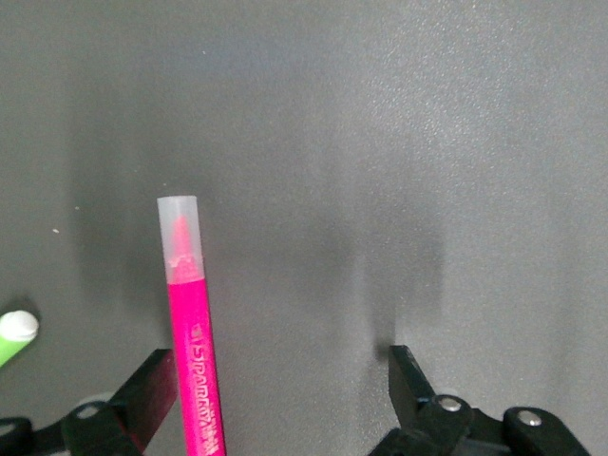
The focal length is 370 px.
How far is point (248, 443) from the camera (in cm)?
16.5
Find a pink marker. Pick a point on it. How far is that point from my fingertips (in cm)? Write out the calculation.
Where the fingertips would meet: at (283, 371), depth ≈ 16.4 cm
Pink marker: at (191, 318), depth ≈ 14.2 cm
Forward = object depth - fingertip depth = 14.2 - 16.4 = -2.2 cm
Right of the fingertips ≈ -3.4 cm
Down from the fingertips ≈ -2.9 cm
Straight-line distance = √(forward² + right² + down²) = √((-2.2)² + (-3.4)² + (-2.9)²) = 5.0 cm
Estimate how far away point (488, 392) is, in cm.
15.5
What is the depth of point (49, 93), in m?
0.162
